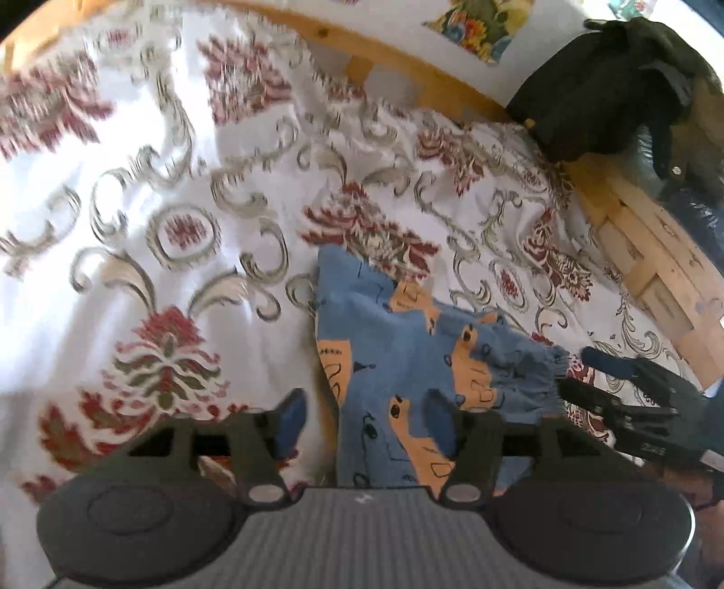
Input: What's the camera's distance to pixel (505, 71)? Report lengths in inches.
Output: 26.7 in
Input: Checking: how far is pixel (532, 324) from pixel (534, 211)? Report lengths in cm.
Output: 24.5 cm
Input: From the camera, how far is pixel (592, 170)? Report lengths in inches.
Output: 25.1 in
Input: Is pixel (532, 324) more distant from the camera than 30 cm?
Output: Yep
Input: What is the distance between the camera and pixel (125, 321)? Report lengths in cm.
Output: 17.2 cm
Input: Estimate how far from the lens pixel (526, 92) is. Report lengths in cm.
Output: 59.7 cm
